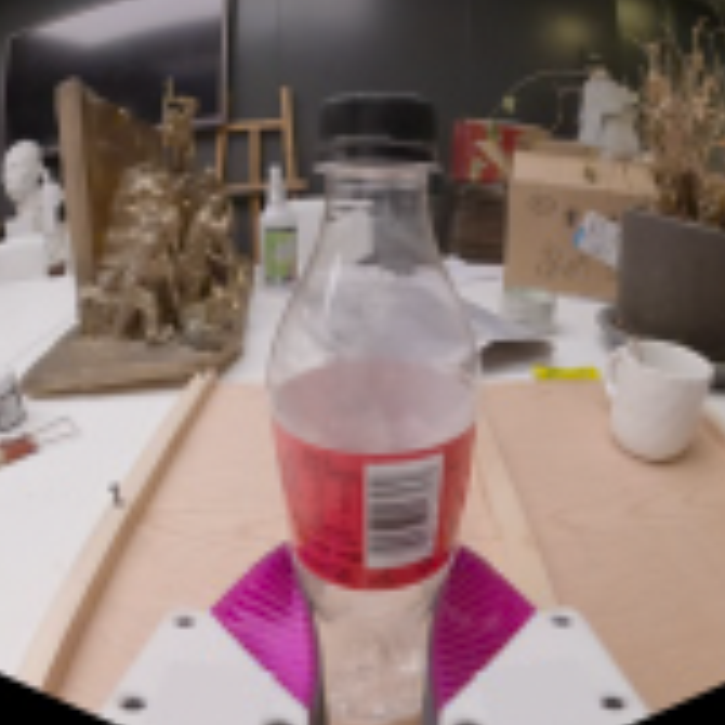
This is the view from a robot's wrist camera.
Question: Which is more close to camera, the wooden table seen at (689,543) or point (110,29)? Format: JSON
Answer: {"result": "wooden table seen at (689,543)"}

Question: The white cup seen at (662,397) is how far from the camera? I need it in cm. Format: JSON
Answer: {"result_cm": 32.7}

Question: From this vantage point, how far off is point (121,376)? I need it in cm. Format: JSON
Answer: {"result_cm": 48.2}

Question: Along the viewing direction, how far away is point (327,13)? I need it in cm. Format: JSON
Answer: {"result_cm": 195.7}

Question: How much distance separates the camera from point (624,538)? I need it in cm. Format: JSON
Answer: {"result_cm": 28.3}

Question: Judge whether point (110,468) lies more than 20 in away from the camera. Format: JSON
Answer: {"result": false}

